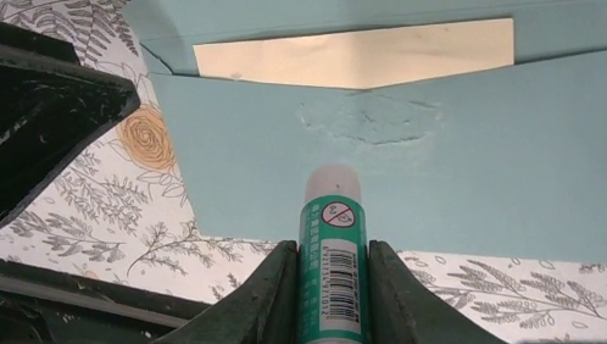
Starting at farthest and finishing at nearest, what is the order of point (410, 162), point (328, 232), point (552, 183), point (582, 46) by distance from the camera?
point (410, 162)
point (552, 183)
point (582, 46)
point (328, 232)

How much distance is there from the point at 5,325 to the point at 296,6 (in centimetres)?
37.3

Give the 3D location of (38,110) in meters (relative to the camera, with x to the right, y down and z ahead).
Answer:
(-0.089, -0.021, 0.184)

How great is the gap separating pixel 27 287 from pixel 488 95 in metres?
0.372

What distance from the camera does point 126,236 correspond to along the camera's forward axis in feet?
1.099

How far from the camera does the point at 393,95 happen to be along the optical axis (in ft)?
0.721

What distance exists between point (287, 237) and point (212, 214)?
0.148 feet

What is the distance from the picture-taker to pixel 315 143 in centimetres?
24.6

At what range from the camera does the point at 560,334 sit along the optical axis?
0.241m

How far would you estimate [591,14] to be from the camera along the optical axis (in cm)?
17.7

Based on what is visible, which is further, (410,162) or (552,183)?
(410,162)

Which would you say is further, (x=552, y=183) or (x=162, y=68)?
(x=162, y=68)

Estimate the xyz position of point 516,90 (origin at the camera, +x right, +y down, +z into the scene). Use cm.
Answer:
(8.2, -3.1, 19.8)

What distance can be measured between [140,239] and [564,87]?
252mm

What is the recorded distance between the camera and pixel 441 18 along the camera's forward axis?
0.197m

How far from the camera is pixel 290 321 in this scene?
11.8 centimetres

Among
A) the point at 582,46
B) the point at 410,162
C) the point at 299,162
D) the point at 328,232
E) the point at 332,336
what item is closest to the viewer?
the point at 332,336

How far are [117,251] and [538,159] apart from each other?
261 mm

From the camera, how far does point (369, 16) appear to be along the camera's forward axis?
0.208 metres

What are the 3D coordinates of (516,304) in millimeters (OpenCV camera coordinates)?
(102, 63, 243)

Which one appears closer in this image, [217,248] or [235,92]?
[235,92]

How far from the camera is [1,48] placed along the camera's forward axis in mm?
171

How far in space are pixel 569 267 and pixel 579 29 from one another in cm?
10.4
